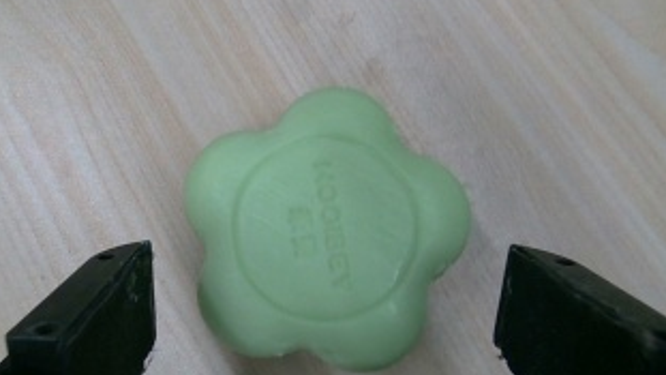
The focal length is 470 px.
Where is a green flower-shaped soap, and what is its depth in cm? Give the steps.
Pixel: (328, 215)
Endpoints: (188, 206), (463, 246)
Apparent size = sqrt((463 - 188)**2 + (246 - 206)**2) = 278 px
True size ~ 6.1 cm
Distance = focal length * true size / apparent size = 470 * 6.1 / 278 = 10.3 cm
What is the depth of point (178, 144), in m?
0.136
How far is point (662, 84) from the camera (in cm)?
13.5
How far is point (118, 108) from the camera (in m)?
0.137
